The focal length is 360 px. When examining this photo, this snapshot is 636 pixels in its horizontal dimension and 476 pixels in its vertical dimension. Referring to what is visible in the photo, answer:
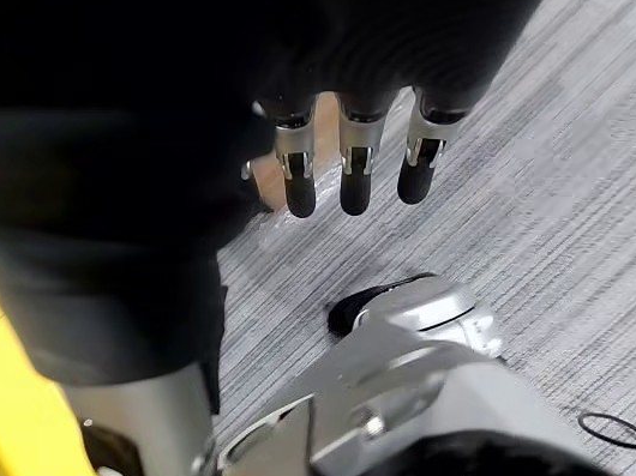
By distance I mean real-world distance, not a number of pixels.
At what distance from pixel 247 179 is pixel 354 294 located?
0.51m

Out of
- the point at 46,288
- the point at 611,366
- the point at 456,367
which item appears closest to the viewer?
the point at 46,288

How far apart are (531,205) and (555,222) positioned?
4.4cm

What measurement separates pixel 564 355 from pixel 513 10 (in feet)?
2.00

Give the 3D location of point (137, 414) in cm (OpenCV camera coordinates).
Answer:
(-3.1, 3.1, 6.2)

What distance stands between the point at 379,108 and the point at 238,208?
6.6 centimetres

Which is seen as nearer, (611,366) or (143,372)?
(143,372)

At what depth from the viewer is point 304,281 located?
0.59 meters

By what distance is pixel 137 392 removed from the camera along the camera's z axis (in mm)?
61

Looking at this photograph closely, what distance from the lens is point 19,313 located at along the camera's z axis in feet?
0.18

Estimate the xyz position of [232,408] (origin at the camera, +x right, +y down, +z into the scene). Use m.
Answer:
(-0.138, 0.274, 0.567)

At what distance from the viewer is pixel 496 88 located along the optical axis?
61.1 cm

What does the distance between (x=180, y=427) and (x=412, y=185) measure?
0.460 ft

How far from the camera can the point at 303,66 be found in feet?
0.22

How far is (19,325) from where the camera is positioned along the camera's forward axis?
5.6 cm

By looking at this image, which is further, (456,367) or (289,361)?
(289,361)

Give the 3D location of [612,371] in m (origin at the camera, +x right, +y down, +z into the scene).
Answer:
(0.440, 0.198, 0.510)

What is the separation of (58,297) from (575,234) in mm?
657

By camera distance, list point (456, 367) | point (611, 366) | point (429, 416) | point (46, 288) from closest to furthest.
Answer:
point (46, 288) < point (429, 416) < point (456, 367) < point (611, 366)

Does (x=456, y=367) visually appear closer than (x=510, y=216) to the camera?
Yes

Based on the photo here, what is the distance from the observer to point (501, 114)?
600 mm

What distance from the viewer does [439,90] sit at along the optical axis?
83mm

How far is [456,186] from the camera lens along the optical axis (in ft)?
1.92
